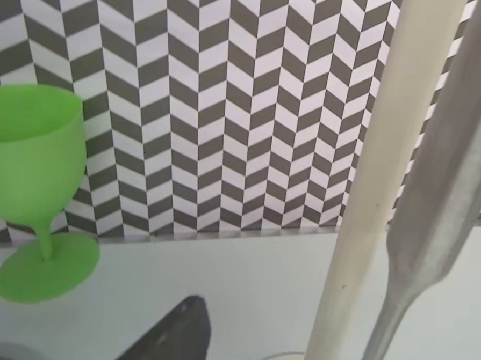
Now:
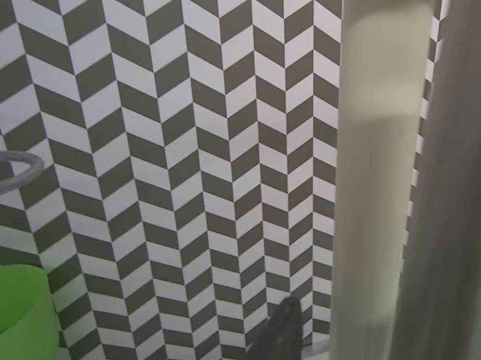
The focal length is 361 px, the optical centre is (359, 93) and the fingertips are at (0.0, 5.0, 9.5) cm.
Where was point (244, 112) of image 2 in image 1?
out of view
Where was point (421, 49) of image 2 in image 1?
out of view
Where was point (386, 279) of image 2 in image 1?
[429, 88]
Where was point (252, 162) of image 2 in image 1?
[276, 44]
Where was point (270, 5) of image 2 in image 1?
out of view
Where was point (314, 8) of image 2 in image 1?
out of view
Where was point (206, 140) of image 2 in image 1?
[238, 11]
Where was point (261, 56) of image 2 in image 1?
out of view
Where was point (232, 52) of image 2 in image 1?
out of view
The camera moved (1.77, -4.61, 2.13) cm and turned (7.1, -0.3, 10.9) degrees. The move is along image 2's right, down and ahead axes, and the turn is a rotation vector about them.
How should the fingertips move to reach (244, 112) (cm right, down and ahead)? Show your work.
In image 1: out of view, so can't triangulate
Estimated depth ≈ 32.3 cm
Right of the camera = (x − centre x) × depth ÷ focal length = (244 − 359) × 32.3 ÷ 361 = -10.3 cm
Down from the camera = (y − centre y) × depth ÷ focal length = (112 − 93) × 32.3 ÷ 361 = 1.7 cm
Offset = (right, down, depth) − fingertips = (-10.3, 1.7, 32.3) − (0.0, 5.0, 9.5) = (-10.3, -3.3, 22.8) cm
If I closed now, would that point be between the fingertips? no
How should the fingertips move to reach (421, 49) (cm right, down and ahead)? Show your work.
In image 1: out of view, so can't triangulate
Estimated depth ≈ 7.7 cm
Right of the camera = (x − centre x) × depth ÷ focal length = (421 − 359) × 7.7 ÷ 361 = 1.3 cm
Down from the camera = (y − centre y) × depth ÷ focal length = (49 − 93) × 7.7 ÷ 361 = -0.9 cm
Offset = (right, down, depth) − fingertips = (1.3, -0.9, 7.7) − (0.0, 5.0, 9.5) = (1.3, -5.9, -1.8) cm
If I closed now, would that point be between the fingertips? no
